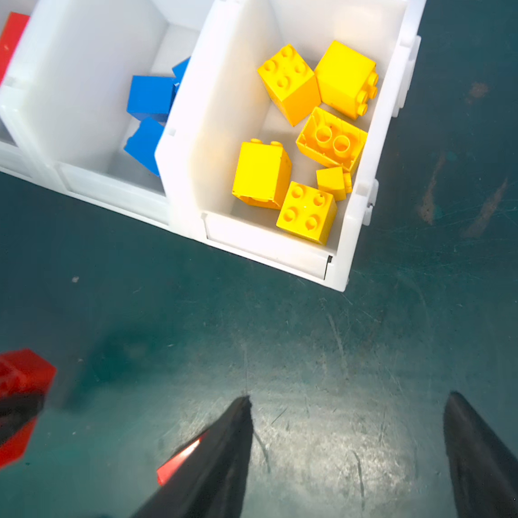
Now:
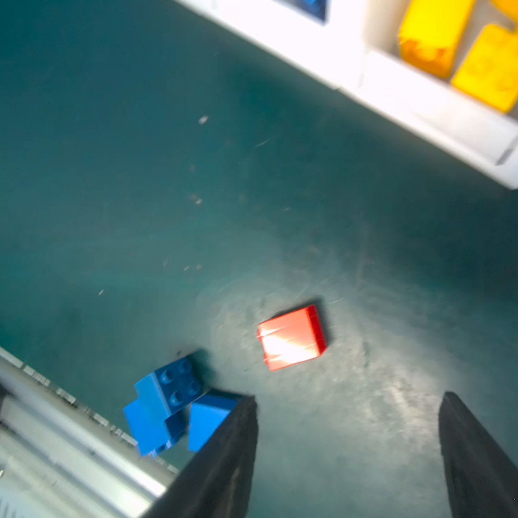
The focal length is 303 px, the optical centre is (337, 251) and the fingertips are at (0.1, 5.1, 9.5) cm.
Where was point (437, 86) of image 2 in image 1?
[265, 230]
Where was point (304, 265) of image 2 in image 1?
[196, 393]
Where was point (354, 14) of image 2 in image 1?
[185, 191]
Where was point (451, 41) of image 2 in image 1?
[272, 194]
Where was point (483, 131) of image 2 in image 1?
[305, 258]
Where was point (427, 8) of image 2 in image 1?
[248, 173]
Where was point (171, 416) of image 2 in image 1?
out of view
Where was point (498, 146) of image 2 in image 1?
[319, 266]
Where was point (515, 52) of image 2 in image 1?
[313, 200]
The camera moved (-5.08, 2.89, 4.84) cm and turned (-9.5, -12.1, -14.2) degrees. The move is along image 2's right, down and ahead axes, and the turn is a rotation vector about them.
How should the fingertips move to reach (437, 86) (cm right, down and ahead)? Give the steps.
In image 1: (265, 230)
Lens distortion: small
Corrected for the turn = (265, 230) rotated by (9.5, 12.1, 14.2) degrees = (342, 171)
Shift in x = 342 − 437 = -95 px
Pixels from centre = 342 − 337 = 5 px
Depth = (focal length × move right − pixels from centre × move ahead) / shift = (303 × (-5.08) − 5 × 4.84) / (-95) = (-1539.24 − 24.2) / (-95) = -1563.44 / (-95) = 16.5 cm
Right of the camera ≈ 5.4 cm
Down from the camera ≈ -8.4 cm
Offset = (right, down, depth) − fingertips = (5.4, -8.4, 16.5) − (0.1, 5.1, 9.5) = (5.3, -13.5, 7.0) cm
Between the fingers? no
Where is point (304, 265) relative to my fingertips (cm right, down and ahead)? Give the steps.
In image 1: (196, 393)
Lens distortion: small
Corrected for the turn = (196, 393) rotated by (9.5, 12.1, 14.2) degrees = (252, 302)
Shift in x = 252 − 304 = -52 px
Pixels from centre = 252 − 337 = -85 px
Depth = (focal length × move right − pixels from centre × move ahead) / shift = (303 × (-5.08) − (-85) × 4.84) / (-52) = (-1539.24 − (-411.4)) / (-52) = -1127.84 / (-52) = 21.7 cm
Right of the camera = (x − centre x) × depth / focal length = (304 − 337) × 21.7 / 303 = -2.4 cm
Down from the camera = (y − centre y) × depth / focal length = (265 − 251) × 21.7 / 303 = 1.0 cm
Offset = (right, down, depth) − fingertips = (-2.4, 1.0, 21.7) − (0.1, 5.1, 9.5) = (-2.5, -4.1, 12.2) cm
Between the fingers? no
